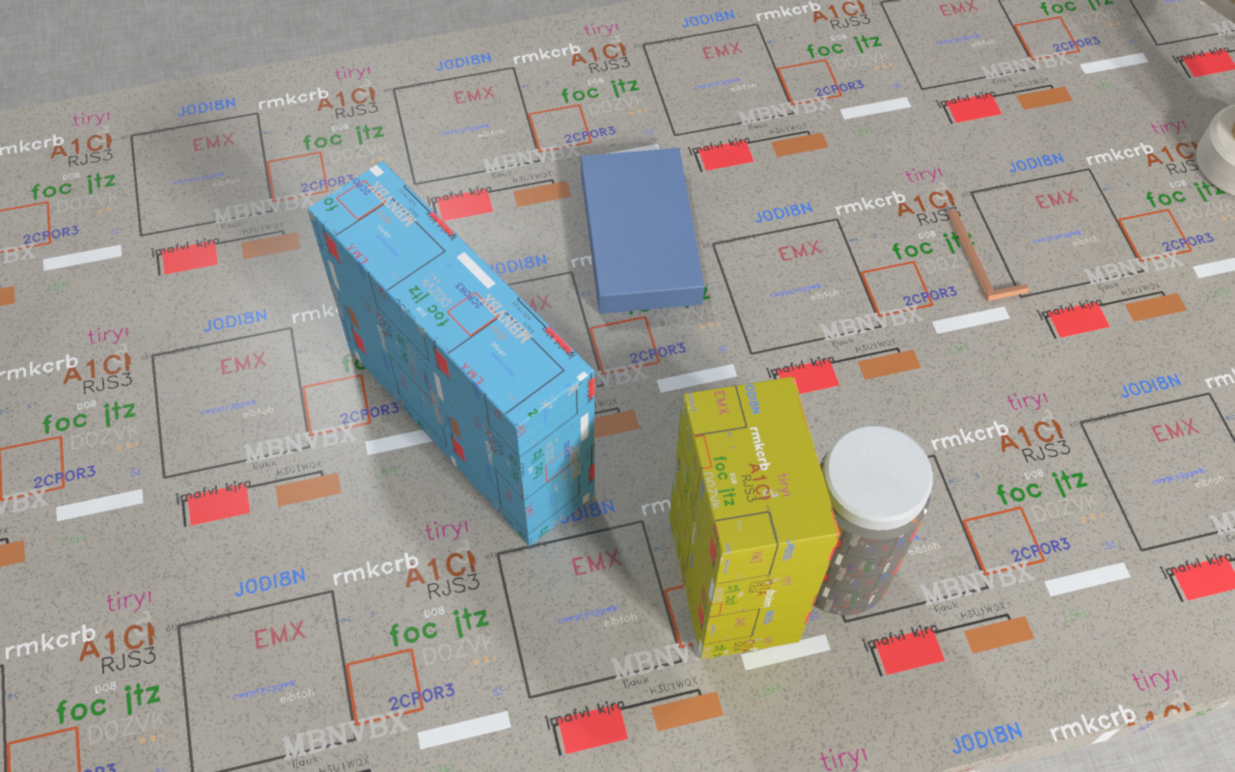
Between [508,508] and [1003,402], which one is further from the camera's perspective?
[1003,402]

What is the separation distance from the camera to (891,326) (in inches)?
38.80

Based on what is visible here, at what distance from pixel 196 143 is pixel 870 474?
23.78 inches

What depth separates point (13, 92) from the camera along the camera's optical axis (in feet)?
6.46

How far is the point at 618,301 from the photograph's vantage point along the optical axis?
976 mm

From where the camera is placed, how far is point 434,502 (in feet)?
2.99

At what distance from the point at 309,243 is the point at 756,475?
441 millimetres

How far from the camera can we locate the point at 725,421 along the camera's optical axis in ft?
2.47

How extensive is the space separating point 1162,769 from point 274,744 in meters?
1.07

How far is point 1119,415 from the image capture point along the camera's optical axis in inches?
37.45

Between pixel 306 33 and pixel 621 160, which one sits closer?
pixel 621 160

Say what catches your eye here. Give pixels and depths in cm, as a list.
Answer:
- hex key (978,265): 100.5 cm

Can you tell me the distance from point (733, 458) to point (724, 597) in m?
0.09

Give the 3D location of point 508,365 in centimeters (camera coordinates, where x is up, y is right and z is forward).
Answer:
(1.2, -6.1, 77.3)

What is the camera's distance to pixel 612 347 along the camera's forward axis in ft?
3.19

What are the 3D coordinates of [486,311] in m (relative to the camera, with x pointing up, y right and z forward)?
(0.043, -0.076, 0.791)

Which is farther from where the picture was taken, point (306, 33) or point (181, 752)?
point (306, 33)

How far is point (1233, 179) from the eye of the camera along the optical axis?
103.3 cm
